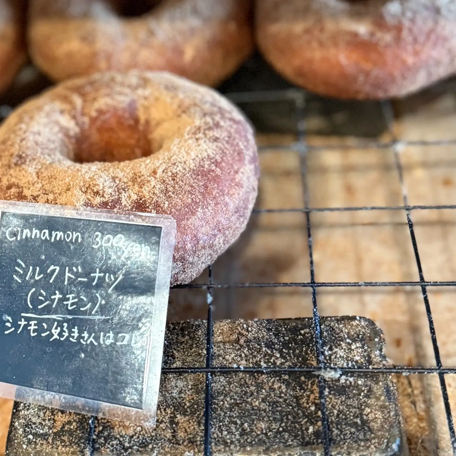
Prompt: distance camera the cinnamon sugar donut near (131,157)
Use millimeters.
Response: 381 mm

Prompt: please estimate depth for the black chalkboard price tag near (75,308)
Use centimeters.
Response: 30.5 cm

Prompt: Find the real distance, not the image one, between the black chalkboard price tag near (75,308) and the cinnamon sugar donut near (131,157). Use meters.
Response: 0.088 m

